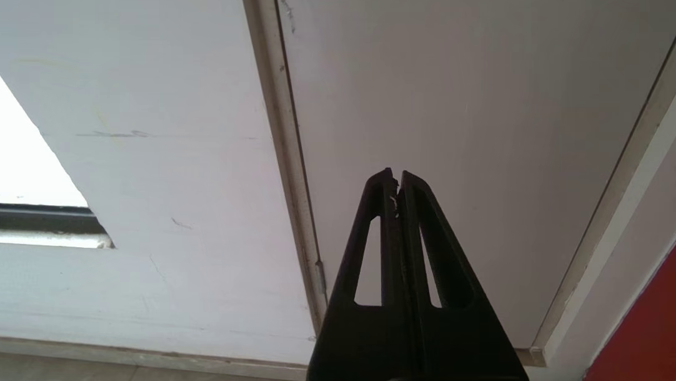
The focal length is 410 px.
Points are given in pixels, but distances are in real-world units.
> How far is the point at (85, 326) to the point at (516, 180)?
118.4 centimeters
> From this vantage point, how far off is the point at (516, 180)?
65.6 centimeters
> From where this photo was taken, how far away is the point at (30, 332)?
124.7 centimeters
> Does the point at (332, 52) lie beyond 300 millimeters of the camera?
yes
